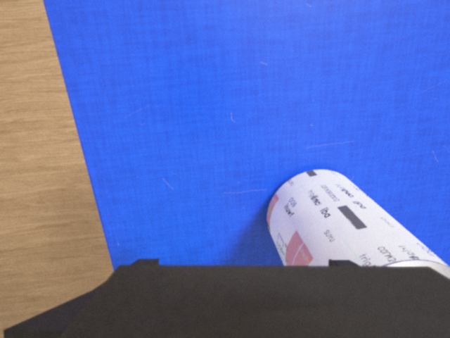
In which direction and by how much should the end effector translate sideways to align with the spot at pixel x=427, y=20 (millimeters)? Positive means right.
Answer:
124
What is the fingertip distance to the can (millimeters)?
Answer:
64
Along the gripper's pointing direction, would the spot at pixel x=169, y=148 lie beyond a 45 millimeters advance? Return a boolean.
Answer:
True
In the wrist camera, up or down from the end effector centerline, how far is the spot at pixel x=169, y=148 (millimeters)? Use signs: + is up.
Answer:
45
Using the camera on my hand, how far up or down is the spot at pixel x=337, y=92 from where I point (millimeters)? Count up as positive.
Answer:
84
on the wrist cam picture how far up or down is the spot at pixel x=427, y=20 from where the fingers aim
Use millimeters. Count up as positive.
Answer:
128
Ignoring left-right and up-down, how far ahead of the fingers along the gripper's pointing direction is the spot at pixel x=427, y=20 (millimeters)?
Answer:
80
